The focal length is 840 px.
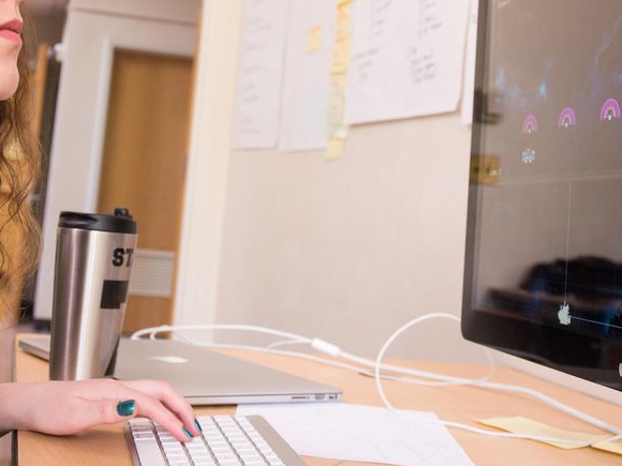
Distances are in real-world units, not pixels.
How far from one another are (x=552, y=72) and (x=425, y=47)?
0.90 m

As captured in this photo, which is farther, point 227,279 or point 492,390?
point 227,279

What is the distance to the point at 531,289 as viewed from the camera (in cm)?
78

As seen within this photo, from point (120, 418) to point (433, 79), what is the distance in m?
1.01

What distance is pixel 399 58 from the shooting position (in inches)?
68.3

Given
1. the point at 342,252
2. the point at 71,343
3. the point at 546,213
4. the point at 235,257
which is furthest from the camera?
the point at 235,257

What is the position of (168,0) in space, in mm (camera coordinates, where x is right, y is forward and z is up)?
(-906, 5289, 1486)

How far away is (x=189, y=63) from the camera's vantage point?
18.4ft

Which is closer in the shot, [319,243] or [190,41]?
[319,243]

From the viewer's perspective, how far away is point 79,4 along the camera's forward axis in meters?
5.18

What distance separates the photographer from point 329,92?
212 centimetres

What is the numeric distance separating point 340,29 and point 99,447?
5.06ft

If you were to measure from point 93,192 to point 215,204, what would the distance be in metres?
2.52

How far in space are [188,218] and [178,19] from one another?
2565 mm

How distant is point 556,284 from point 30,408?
19.4 inches

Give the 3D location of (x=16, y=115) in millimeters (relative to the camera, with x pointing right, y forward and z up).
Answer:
(-392, 1121, 158)

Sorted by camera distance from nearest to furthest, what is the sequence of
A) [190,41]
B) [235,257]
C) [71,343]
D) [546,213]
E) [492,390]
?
[546,213]
[71,343]
[492,390]
[235,257]
[190,41]

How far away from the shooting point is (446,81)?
1528 mm

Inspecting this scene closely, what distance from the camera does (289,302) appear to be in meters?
2.35

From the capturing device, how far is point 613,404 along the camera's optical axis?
1.08 meters

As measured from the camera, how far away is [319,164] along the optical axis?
7.11ft

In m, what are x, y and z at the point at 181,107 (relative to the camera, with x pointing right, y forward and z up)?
(-0.86, 5.60, 0.84)
